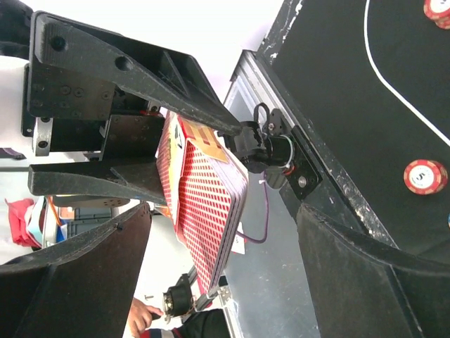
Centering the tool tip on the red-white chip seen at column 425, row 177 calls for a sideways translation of 23.3 centimetres to the right.
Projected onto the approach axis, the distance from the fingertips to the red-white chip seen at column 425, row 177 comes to 11.9 centimetres.
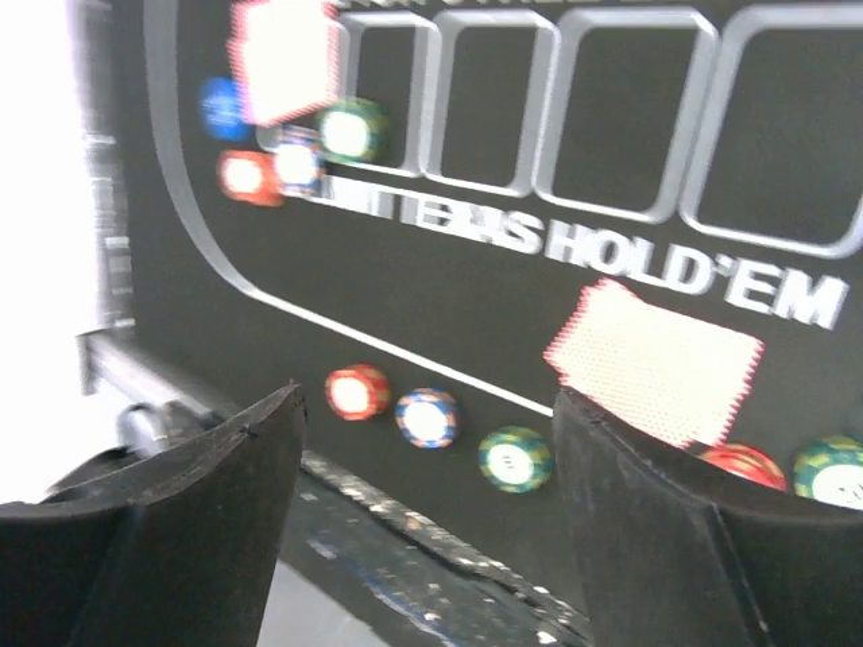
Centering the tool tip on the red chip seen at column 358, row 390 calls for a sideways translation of 5.4 centimetres to the left.
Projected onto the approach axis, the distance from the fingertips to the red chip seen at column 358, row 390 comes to 14.0 centimetres.
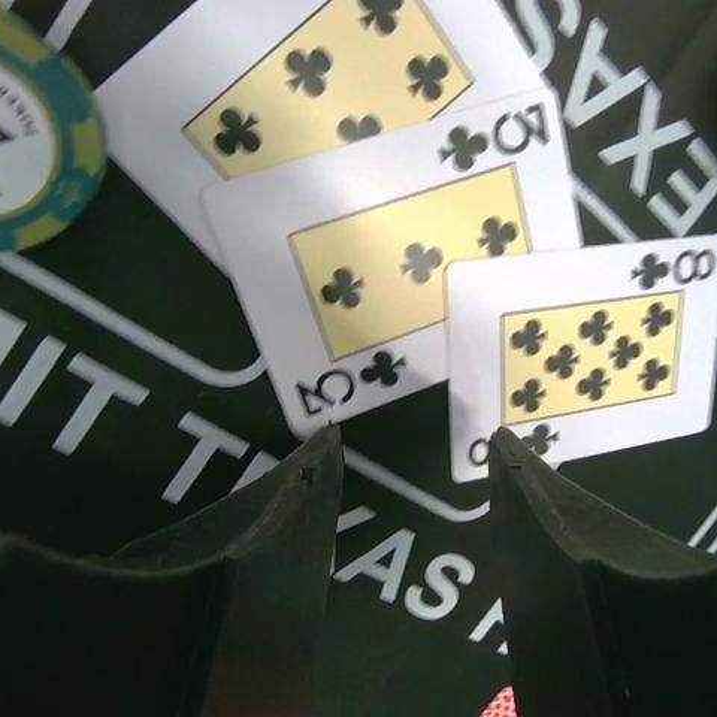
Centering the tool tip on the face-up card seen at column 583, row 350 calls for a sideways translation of 4.8 centimetres to the right.
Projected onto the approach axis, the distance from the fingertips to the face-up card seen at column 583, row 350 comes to 3.0 centimetres.
